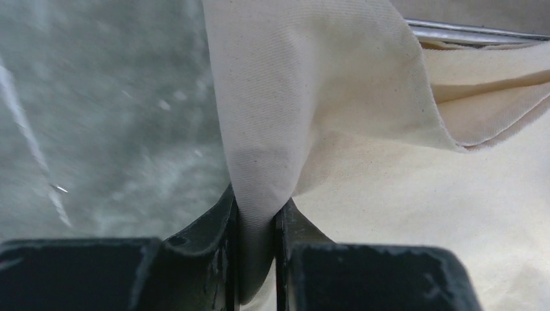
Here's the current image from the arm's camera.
Operator: Can you tell if the surface at <19, 164> is more than 3 in away from the camera?
Robot: Yep
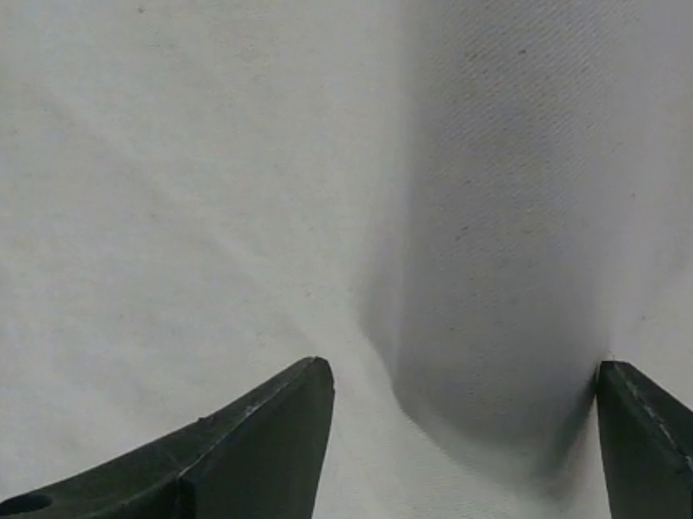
Operator: Can you tell if the surface at <295, 426> is more than 2 in away from the camera?
Robot: Yep
